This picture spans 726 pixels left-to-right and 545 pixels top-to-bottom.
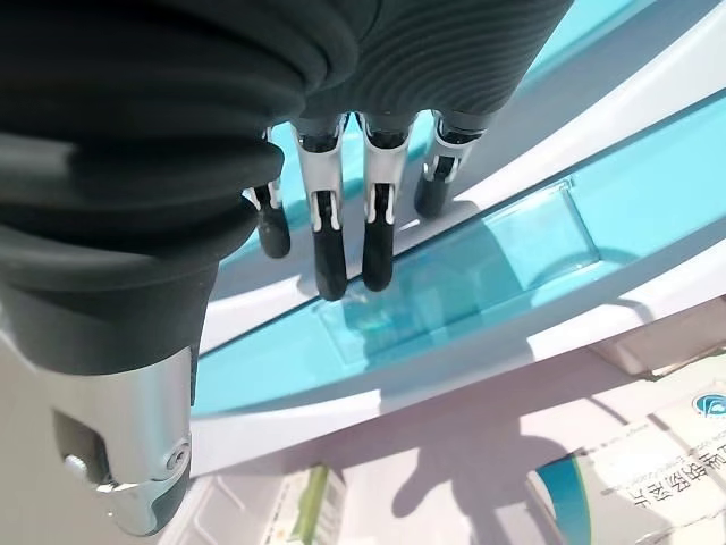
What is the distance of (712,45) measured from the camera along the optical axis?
0.098 metres

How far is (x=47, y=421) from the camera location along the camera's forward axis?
0.376m
